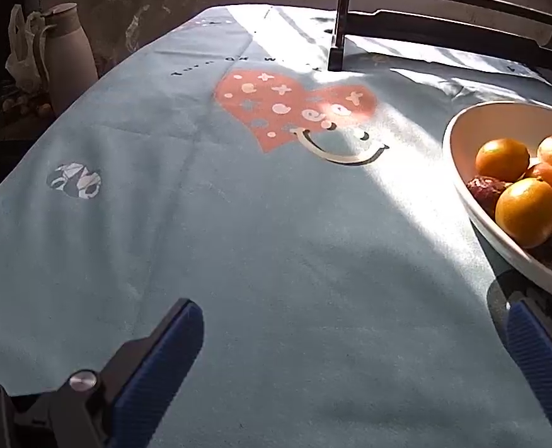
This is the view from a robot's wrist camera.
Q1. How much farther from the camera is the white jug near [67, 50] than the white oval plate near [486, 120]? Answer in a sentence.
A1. Along the viewing axis, the white jug near [67, 50] lies beyond the white oval plate near [486, 120] by 17.6 inches.

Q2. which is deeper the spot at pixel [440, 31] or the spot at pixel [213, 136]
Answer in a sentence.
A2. Ranking the spot at pixel [440, 31] and the spot at pixel [213, 136] by depth, the farther comes out as the spot at pixel [440, 31].

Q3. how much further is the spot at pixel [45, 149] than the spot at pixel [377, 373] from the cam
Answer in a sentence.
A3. The depth of the spot at pixel [45, 149] minus the depth of the spot at pixel [377, 373] comes out to 4.6 inches.

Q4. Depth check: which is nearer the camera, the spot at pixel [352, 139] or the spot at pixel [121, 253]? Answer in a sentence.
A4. The spot at pixel [352, 139] and the spot at pixel [121, 253] differ in depth, and the closer of them is the spot at pixel [121, 253].

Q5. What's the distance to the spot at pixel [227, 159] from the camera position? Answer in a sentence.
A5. The camera is separated from the spot at pixel [227, 159] by 11.4 inches.

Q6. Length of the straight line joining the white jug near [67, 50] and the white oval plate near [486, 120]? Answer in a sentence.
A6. The actual distance between the white jug near [67, 50] and the white oval plate near [486, 120] is close to 34.6 inches.

